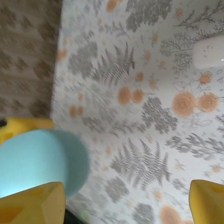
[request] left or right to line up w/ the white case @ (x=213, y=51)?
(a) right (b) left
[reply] a
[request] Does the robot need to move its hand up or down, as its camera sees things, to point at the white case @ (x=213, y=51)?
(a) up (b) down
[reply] a
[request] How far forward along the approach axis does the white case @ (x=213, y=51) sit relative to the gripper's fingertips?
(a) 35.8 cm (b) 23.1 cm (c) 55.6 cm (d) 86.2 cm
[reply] b
